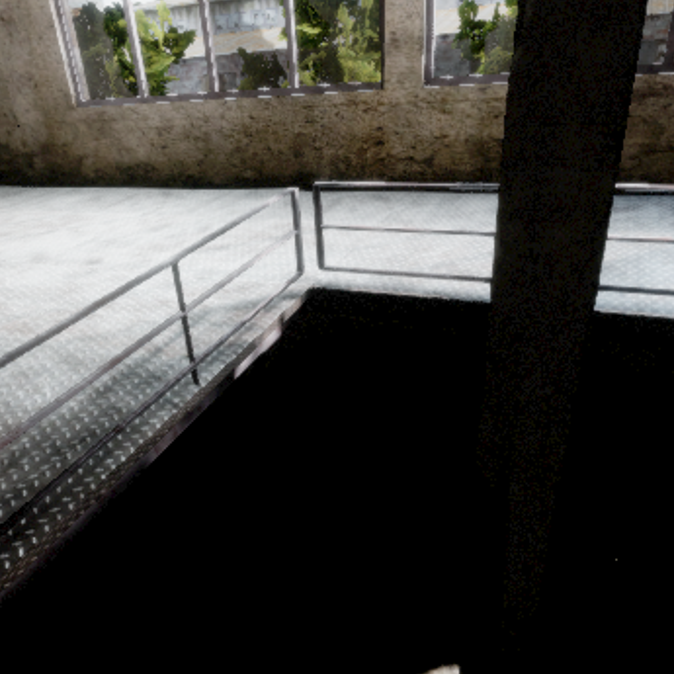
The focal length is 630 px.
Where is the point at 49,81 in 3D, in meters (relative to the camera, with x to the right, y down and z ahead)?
(-3.38, -2.98, 7.25)

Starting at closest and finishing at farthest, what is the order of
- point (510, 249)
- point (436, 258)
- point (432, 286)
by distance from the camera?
point (510, 249) < point (432, 286) < point (436, 258)

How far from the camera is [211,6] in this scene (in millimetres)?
51031

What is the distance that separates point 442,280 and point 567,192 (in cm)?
136

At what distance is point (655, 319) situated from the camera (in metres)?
3.57

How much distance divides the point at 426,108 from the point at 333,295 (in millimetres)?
2630

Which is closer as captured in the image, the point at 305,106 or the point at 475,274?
the point at 475,274

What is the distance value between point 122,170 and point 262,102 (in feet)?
6.84

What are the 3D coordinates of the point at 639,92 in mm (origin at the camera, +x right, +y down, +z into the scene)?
(2334, -1891, 5372)

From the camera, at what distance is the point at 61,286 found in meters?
4.55

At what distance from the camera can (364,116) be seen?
6178mm

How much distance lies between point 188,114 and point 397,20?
7.85 feet

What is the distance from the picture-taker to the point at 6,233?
6.03 metres

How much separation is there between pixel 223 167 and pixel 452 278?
3.91m

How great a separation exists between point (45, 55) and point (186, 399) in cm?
603

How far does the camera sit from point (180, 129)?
6922 millimetres

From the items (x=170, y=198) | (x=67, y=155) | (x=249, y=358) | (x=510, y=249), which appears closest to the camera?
(x=510, y=249)

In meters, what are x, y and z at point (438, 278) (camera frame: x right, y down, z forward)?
(0.59, -0.34, 3.92)

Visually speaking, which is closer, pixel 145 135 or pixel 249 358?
pixel 249 358

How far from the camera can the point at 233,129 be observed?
22.0 feet

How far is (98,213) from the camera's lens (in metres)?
6.47

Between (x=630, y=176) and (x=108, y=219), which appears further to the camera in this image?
(x=108, y=219)

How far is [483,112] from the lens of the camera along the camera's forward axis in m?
5.81
